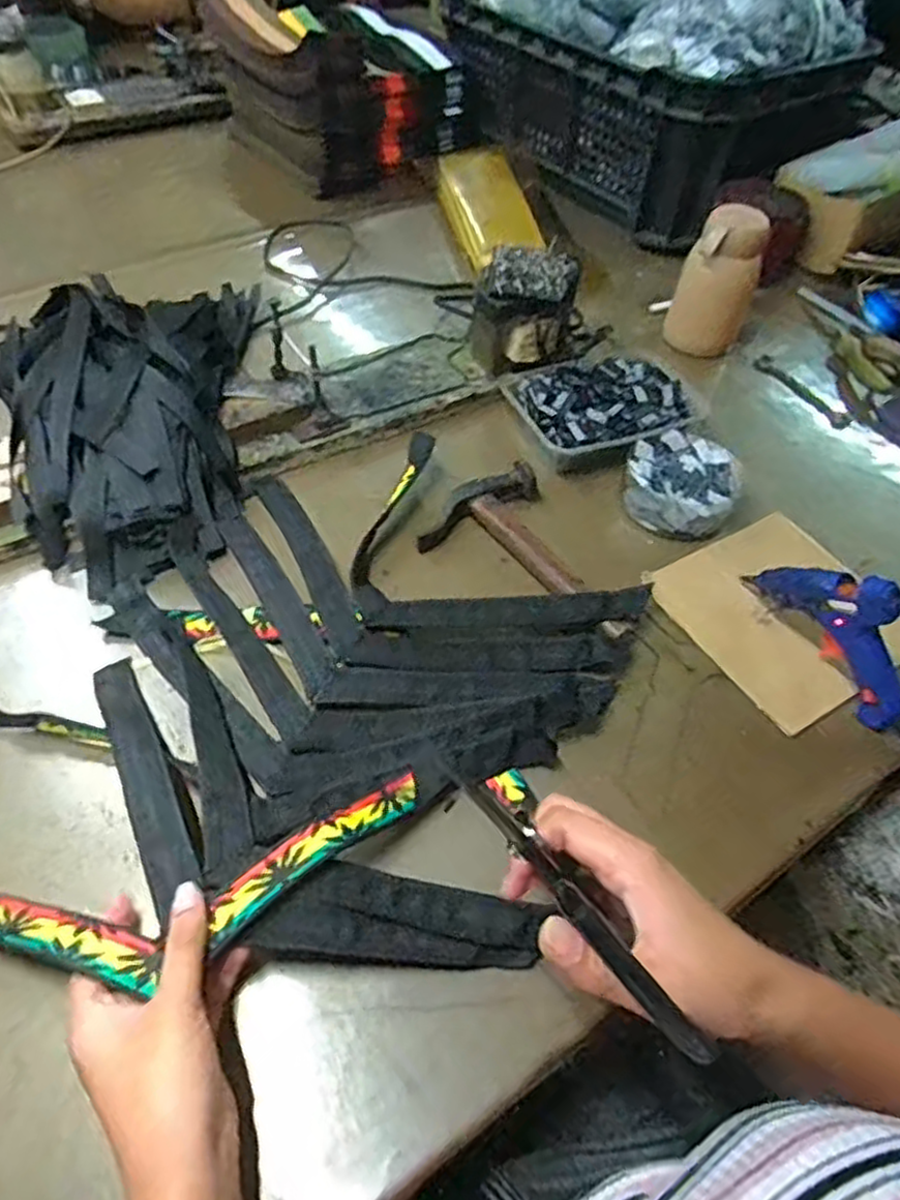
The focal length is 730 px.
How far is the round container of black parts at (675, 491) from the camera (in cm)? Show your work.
Opposite edges: (623, 487), (741, 486)
Actual size ≈ 10.0 cm
Apparent size = √((741 - 623)² + (487 - 486)²) = 118 px
Distance from the camera = focal length · actual size / apparent size = 730 · 10.0 / 118 = 61.9 cm
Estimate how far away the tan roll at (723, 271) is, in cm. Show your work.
Opposite edges: (745, 204), (692, 357)
Actual size ≈ 16.5 cm
Apparent size = √((745 - 692)² + (357 - 204)²) = 162 px
Distance from the camera = focal length · actual size / apparent size = 730 · 16.5 / 162 = 74.4 cm
